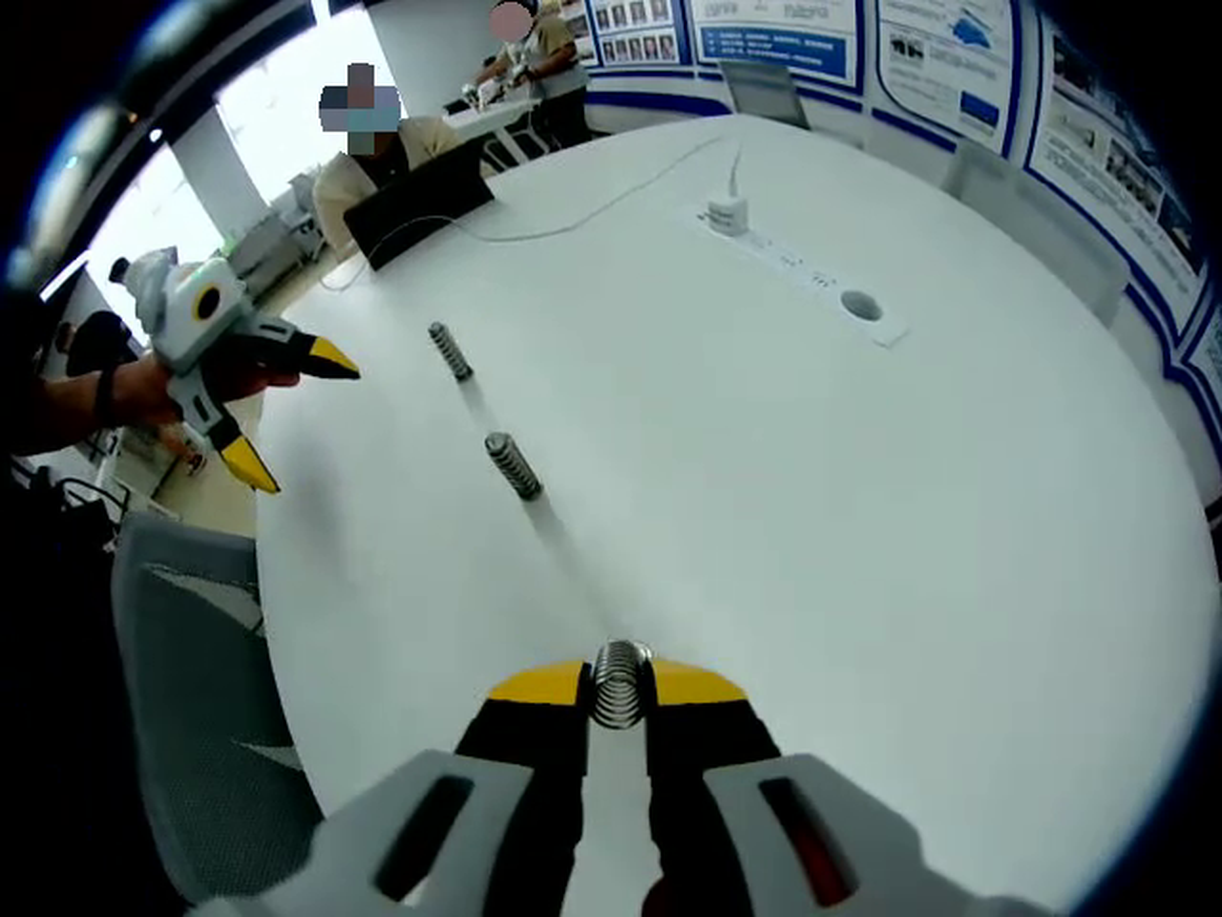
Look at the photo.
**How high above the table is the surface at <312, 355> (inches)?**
3.6 inches

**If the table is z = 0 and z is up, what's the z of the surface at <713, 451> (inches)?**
0.0 inches

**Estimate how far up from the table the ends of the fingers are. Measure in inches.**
2.9 inches

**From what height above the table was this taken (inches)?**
8.4 inches

